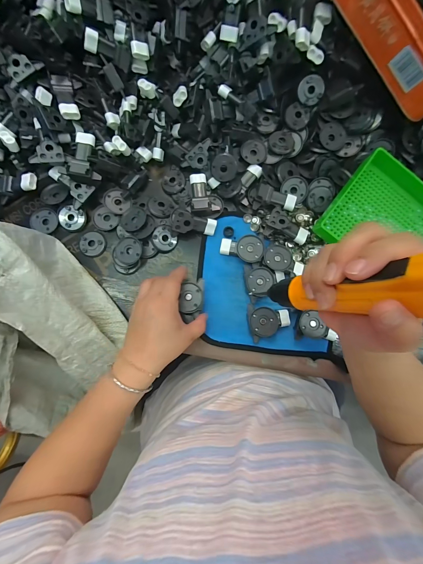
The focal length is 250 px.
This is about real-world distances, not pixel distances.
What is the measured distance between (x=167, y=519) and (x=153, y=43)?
0.582 meters

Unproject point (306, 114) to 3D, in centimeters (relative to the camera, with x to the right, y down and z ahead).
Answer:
(15.3, -26.9, 39.9)

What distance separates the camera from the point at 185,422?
0.303 m

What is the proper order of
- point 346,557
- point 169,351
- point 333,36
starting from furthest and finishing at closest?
point 333,36, point 169,351, point 346,557

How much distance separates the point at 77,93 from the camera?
0.380 m

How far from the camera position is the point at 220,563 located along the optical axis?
167 mm

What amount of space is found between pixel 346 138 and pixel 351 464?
438 millimetres

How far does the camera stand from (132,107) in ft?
1.320

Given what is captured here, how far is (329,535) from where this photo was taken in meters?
0.181

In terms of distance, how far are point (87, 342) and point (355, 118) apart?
51.6 cm

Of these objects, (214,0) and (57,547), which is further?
(214,0)

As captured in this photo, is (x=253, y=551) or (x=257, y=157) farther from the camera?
(x=257, y=157)

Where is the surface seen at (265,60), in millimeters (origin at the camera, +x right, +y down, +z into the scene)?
(82, -335, 376)

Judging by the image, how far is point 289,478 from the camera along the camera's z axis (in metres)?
0.216

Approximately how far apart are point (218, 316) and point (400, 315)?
10.34 inches

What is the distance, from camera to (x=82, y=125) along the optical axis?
0.390m

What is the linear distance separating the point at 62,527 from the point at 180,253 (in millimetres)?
327

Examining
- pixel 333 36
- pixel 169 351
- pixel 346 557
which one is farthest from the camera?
pixel 333 36

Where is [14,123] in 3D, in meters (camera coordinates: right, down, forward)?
(-0.289, -0.232, 0.364)

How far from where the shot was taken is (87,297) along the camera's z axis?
1.222ft

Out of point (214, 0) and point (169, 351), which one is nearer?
point (169, 351)

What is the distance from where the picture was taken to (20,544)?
201mm

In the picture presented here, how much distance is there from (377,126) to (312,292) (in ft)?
1.176
